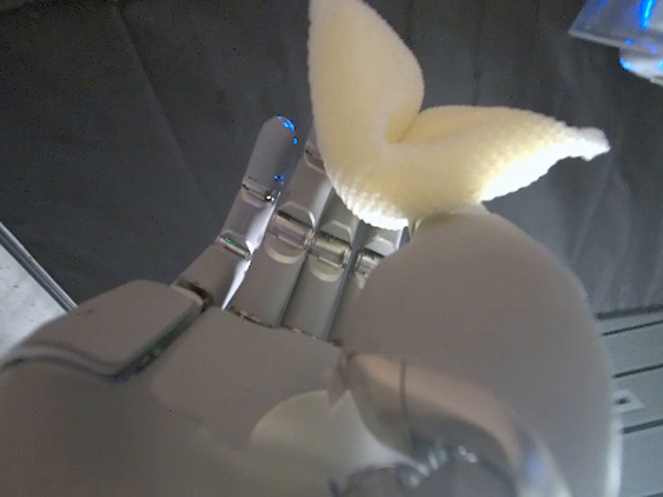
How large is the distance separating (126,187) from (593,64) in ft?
2.490

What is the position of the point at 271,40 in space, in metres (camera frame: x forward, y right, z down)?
(0.430, -0.084, -0.264)

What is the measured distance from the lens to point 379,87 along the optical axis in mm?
73

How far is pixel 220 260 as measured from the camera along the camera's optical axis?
100 millimetres

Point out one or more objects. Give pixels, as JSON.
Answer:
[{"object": "sponge", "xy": [428, 145]}]

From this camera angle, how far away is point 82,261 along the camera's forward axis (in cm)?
57.1

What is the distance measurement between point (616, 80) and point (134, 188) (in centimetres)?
79.2

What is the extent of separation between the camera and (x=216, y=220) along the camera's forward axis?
22.08 inches

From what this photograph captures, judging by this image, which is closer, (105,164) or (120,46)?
(120,46)

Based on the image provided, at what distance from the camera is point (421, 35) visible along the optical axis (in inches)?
17.59

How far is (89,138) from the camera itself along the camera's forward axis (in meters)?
0.463

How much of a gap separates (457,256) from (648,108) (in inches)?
28.13

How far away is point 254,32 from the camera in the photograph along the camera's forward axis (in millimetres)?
423

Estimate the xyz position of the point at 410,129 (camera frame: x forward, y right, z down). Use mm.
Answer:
(79, 20, -28)

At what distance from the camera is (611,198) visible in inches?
24.19

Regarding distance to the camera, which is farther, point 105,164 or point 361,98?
point 105,164

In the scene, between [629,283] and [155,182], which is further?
[629,283]
